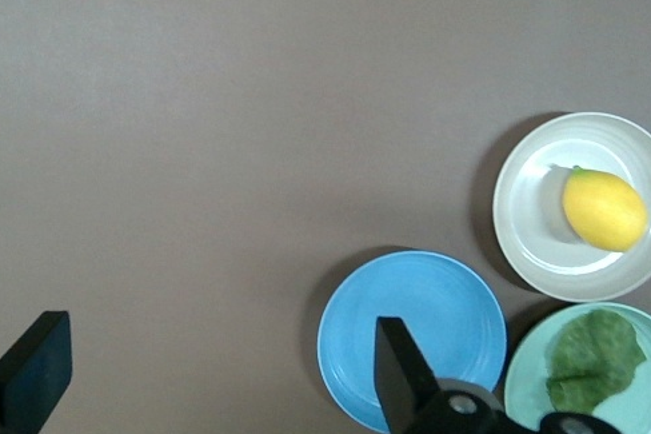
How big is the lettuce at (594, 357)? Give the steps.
True span: about 11.2 cm
Edge pixels: (548, 390), (633, 330)
Span in the image = sqrt((633 - 548)^2 + (390 - 330)^2) = 104 px
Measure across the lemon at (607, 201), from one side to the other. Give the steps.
True span: about 7.1 cm
Edge pixels: (587, 242), (620, 178)
Span in the image = sqrt((620 - 587)^2 + (242 - 178)^2) = 72 px
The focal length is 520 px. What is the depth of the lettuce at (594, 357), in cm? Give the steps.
Depth = focal length * true span / span in the image = 520 * 11.2 / 104 = 56.0 cm
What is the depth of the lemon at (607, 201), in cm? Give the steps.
Depth = focal length * true span / span in the image = 520 * 7.1 / 72 = 51.3 cm
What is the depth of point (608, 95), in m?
0.549
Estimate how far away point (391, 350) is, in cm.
13.0
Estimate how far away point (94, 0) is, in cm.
53.6
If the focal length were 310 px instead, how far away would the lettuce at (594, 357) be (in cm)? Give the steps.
Depth = focal length * true span / span in the image = 310 * 11.2 / 104 = 33.4 cm
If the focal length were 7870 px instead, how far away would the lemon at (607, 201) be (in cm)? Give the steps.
Depth = focal length * true span / span in the image = 7870 * 7.1 / 72 = 776.1 cm
